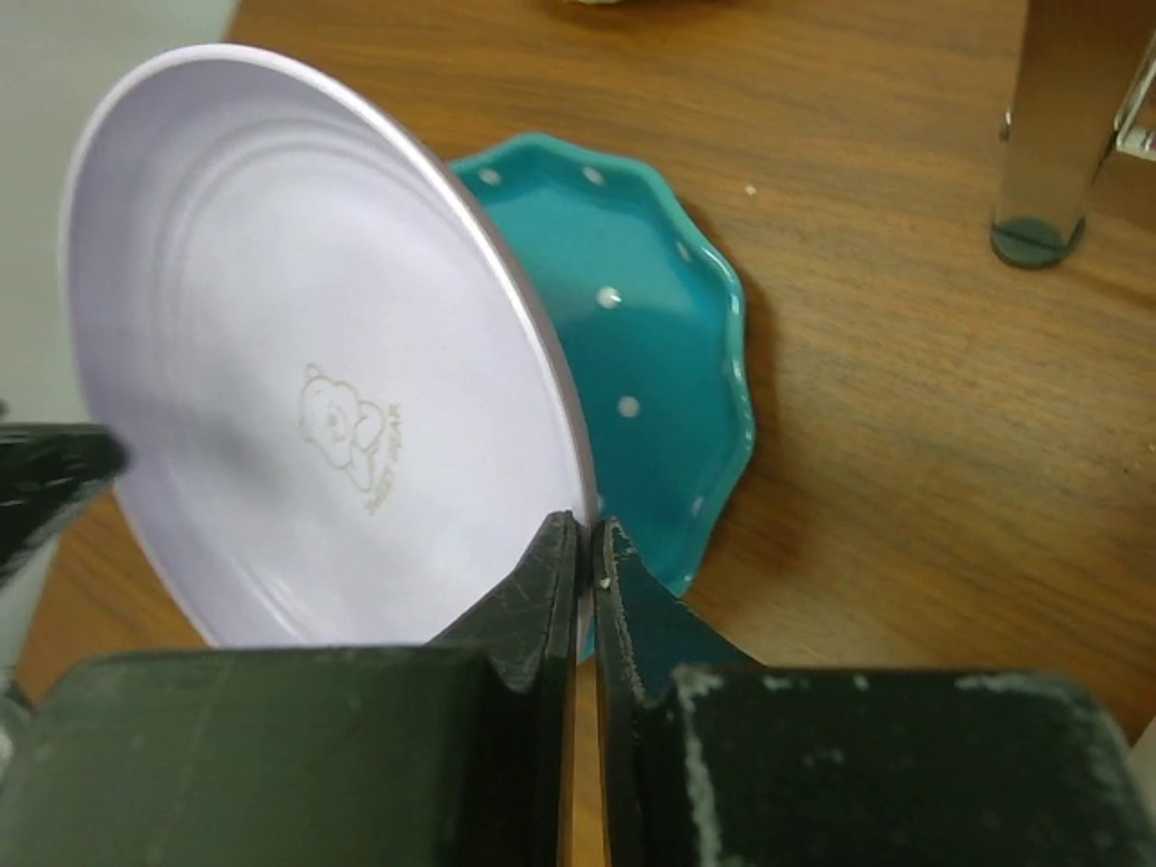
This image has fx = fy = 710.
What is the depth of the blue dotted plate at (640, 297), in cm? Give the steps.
Real size ~ 14.5 cm
Edge pixels: (559, 139), (720, 511)
Size in the image = sqrt((720 - 559)**2 + (511 - 139)**2) = 405 px
Depth = focal length * real size / size in the image = 710 * 14.5 / 405 = 25.4 cm
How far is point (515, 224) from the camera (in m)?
0.280
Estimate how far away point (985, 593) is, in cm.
20.9
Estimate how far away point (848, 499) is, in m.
0.228
